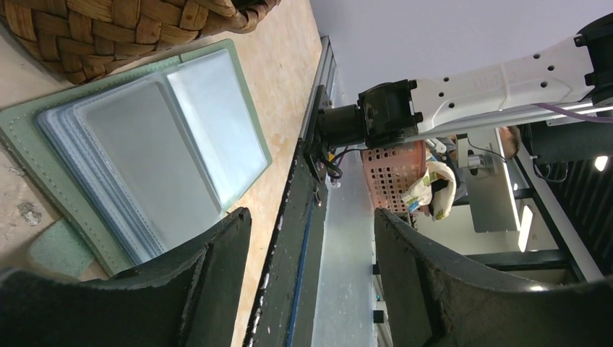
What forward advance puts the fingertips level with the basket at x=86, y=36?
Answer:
21 millimetres more.
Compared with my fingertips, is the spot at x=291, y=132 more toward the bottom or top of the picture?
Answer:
The spot at x=291, y=132 is nearer the top of the picture than the fingertips.
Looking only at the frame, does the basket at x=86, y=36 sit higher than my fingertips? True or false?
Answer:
True.
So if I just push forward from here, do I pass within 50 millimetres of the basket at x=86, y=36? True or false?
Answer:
false
